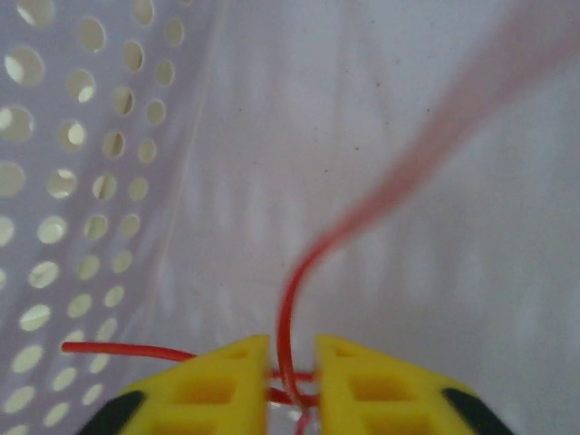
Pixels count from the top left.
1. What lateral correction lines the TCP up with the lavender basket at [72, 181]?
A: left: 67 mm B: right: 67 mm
A
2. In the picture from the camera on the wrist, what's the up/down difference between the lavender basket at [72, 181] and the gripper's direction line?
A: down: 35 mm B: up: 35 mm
B
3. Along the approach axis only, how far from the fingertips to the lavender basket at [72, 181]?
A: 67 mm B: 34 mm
B
